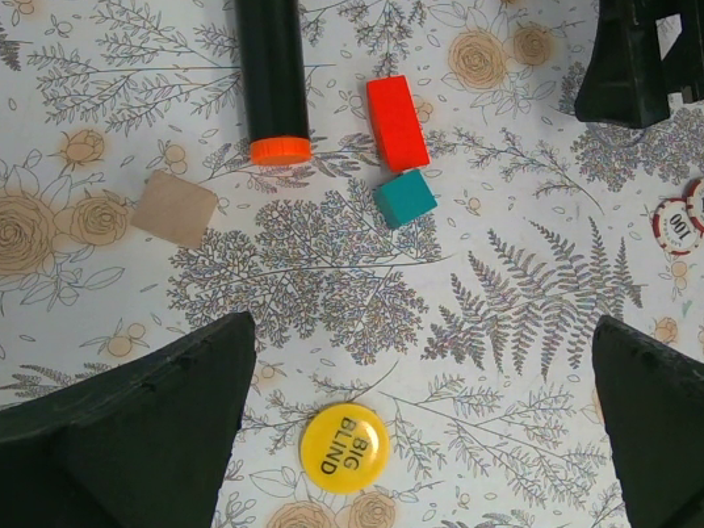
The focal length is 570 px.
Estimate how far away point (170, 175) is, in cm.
29.7
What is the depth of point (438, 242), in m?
0.35
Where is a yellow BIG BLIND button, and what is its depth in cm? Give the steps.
Location: (344, 441)
Opposite edges: (344, 403), (344, 493)
Size in pixels = 493 − 403 = 90 px
True size ≈ 5.0 cm
Depth = focal length × true size / size in pixels = 570 × 5.0 / 90 = 31.7 cm
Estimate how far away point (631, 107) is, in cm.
31.0
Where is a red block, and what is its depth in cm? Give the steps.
Location: (398, 135)
Opposite edges: (381, 79), (408, 168)
Size in pixels = √((408 − 381)² + (168 − 79)²) = 93 px
True size ≈ 5.4 cm
Depth = focal length × true size / size in pixels = 570 × 5.4 / 93 = 33.1 cm
